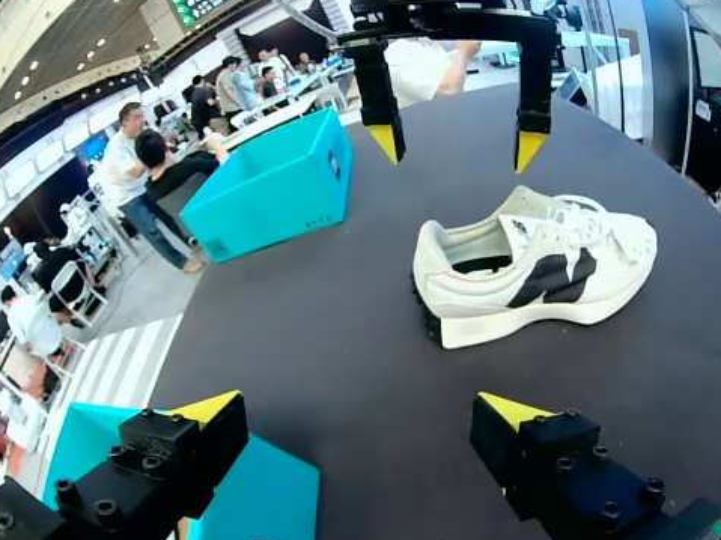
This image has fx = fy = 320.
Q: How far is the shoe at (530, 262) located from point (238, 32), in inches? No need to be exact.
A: 325 in
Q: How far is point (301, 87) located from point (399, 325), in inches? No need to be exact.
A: 139 in
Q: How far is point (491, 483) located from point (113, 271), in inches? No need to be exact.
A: 207 in
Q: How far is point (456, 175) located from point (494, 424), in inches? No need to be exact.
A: 21 in
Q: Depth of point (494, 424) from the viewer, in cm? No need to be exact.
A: 9 cm
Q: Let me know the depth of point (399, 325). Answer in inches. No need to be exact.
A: 14 in
